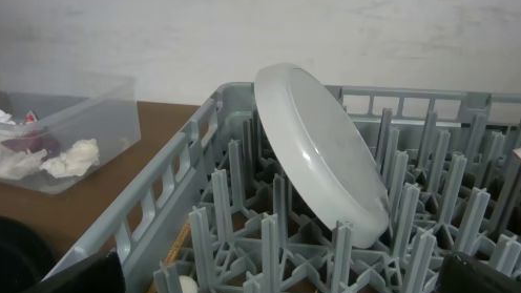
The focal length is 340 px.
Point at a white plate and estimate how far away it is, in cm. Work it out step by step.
Location: (316, 140)
Edge pixels: (271, 66), (374, 239)
Size in pixels = √((374 - 271)² + (239 - 66)²) = 201 px
Real size ≈ 16.0 cm
Depth = focal length · real size / size in pixels = 340 · 16.0 / 201 = 27.1 cm
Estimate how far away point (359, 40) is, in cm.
55.3
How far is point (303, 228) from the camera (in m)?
0.330
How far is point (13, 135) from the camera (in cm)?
36.7
